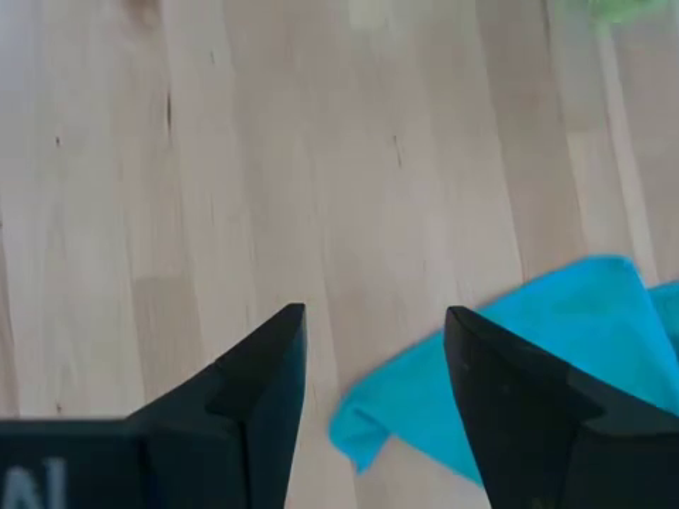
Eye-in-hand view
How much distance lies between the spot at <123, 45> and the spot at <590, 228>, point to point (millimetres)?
approx 369 millimeters
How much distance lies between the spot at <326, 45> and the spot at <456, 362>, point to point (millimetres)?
approx 302 millimeters
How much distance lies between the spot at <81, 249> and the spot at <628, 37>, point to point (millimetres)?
approx 430 millimeters
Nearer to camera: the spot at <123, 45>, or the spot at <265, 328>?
The spot at <265, 328> is closer to the camera.
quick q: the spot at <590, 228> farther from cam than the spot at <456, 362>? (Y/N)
Y
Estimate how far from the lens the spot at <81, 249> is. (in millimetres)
Close to 335 millimeters.
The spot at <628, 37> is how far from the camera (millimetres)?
It's roughly 334 millimeters from the lens.
